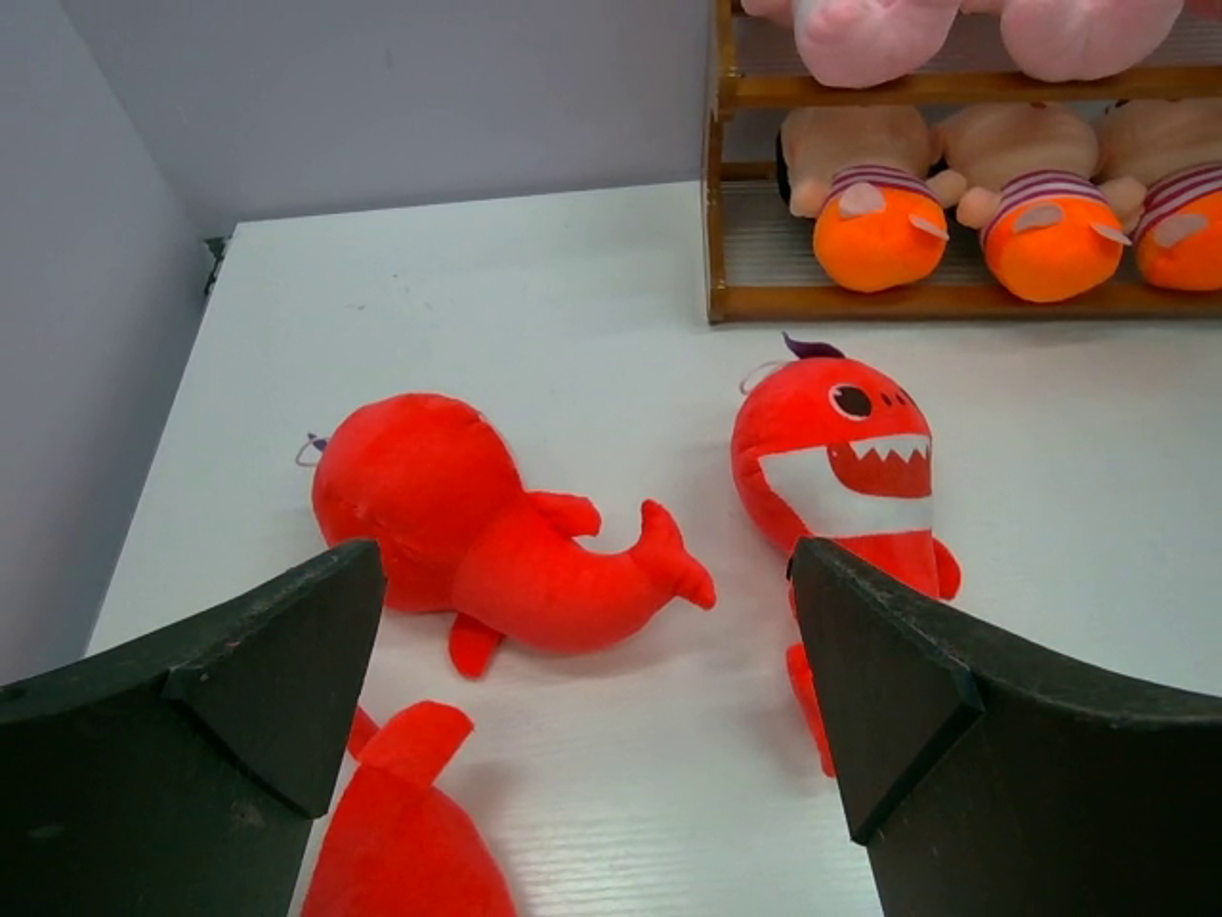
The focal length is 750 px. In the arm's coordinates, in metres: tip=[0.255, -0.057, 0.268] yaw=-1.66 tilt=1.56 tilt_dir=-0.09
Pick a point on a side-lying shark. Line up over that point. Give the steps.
Side-lying shark: pixel (478, 547)
Where the gripper would land: (637, 846)
Offset right in the image ≈ -0.074 m
Offset up in the image ≈ 0.122 m
Image right, in the arm's axes = (cos(yaw), sin(yaw)) = (cos(-1.66), sin(-1.66)) = (-0.089, -0.996)
Image up, in the arm's axes = (-sin(yaw), cos(yaw)) = (0.996, -0.089)
Move = offset right × image right + offset up × image up = -0.074 × (-0.089, -0.996) + 0.122 × (0.996, -0.089) = (0.128, 0.063) m
Target = tip + move = (0.255, -0.057) + (0.128, 0.063) = (0.383, 0.006) m
Distance to move = √(0.128² + 0.063²) = 0.143 m
Lined up before the move (within 0.02 m)? 0.143 ≥ 0.02, so no
